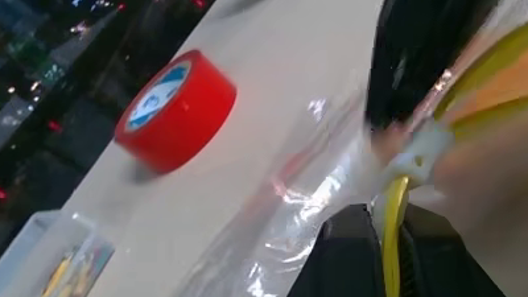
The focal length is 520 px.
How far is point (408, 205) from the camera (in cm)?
9.0
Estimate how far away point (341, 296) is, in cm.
6.7
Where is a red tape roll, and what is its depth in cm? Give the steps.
Position in the image: (184, 107)
Edges: (134, 156), (218, 72)
Apparent size = sqrt((218 - 134)^2 + (156 - 72)^2) = 119 px
Real size: about 10.1 cm
Depth = focal length * real size / apparent size = 520 * 10.1 / 119 = 44.1 cm
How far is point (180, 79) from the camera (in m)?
0.481
